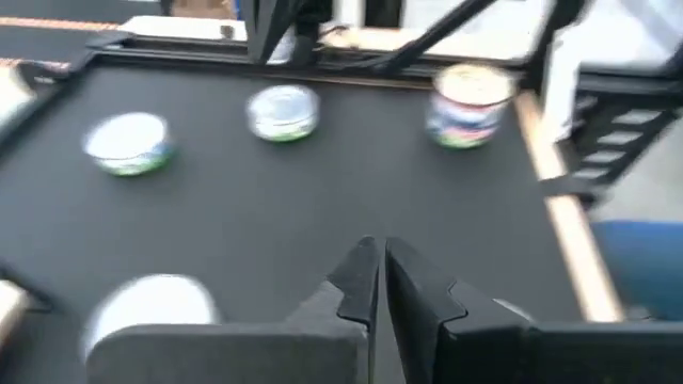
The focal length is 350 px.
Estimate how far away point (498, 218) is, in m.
0.391
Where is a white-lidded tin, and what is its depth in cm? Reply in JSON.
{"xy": [126, 143], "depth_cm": 40.9}
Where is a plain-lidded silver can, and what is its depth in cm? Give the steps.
Position in the image: (473, 92)
Endpoints: (460, 147), (478, 66)
Apparent span = √((478 - 460)² + (147 - 66)²) = 83 px
Physical span ≈ 10.9 cm
Distance from the camera = focal length × physical span / apparent span = 350 × 10.9 / 83 = 46.0 cm
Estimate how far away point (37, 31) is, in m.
2.345
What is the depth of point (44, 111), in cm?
49.2
